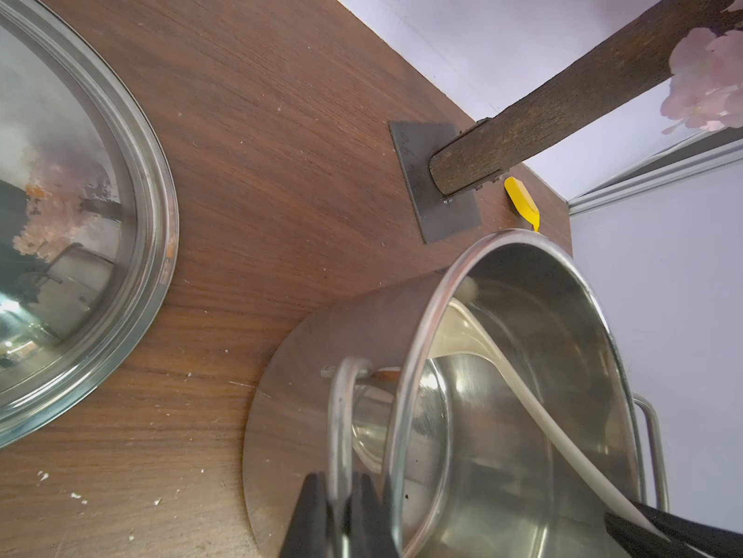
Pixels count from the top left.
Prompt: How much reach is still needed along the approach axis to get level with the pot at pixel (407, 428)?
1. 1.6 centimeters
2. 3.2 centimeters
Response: 1. 1.6 centimeters

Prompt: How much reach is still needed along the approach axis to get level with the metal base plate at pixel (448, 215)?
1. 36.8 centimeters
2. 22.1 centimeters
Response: 1. 36.8 centimeters

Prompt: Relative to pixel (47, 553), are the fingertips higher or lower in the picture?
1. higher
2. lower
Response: 1. higher

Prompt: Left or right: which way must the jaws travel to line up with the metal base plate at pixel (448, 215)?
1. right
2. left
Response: 1. right

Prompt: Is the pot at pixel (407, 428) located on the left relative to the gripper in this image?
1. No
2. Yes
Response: 1. No

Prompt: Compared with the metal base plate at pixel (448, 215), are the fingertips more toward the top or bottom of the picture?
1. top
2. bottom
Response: 2. bottom

